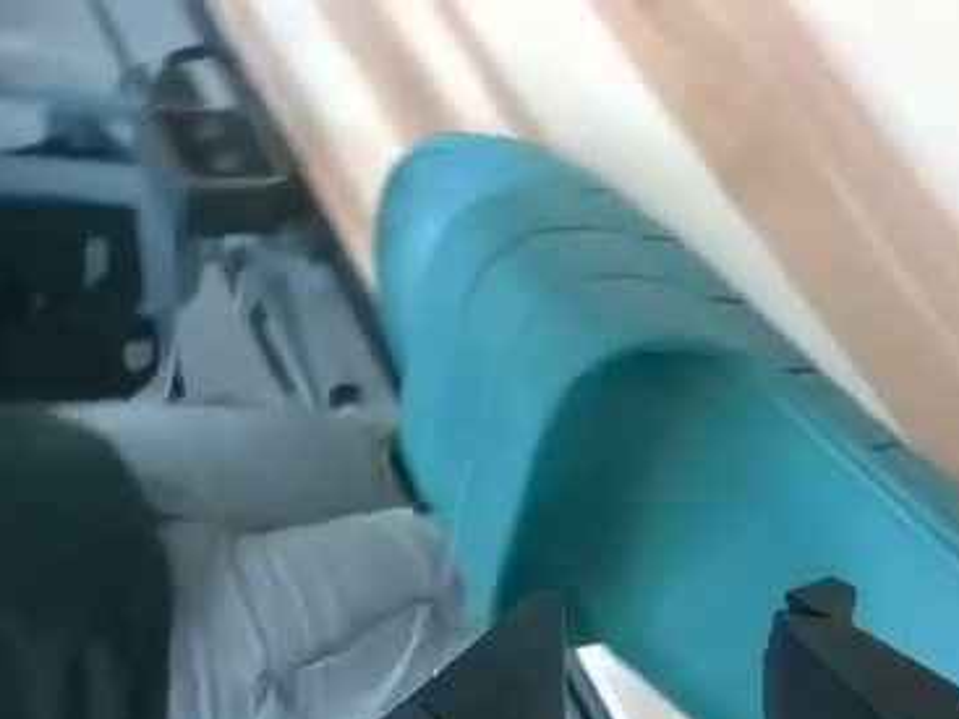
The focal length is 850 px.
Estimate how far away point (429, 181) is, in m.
0.241
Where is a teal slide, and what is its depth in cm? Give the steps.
Pixel: (659, 474)
Endpoints: (641, 673), (863, 413)
Size in the image = √((863 - 641)² + (673 - 413)²) = 342 px
True size ≈ 8.6 cm
Distance = focal length × true size / size in the image = 850 × 8.6 / 342 = 21.4 cm
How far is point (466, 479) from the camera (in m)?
0.209
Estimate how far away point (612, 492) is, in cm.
20.2
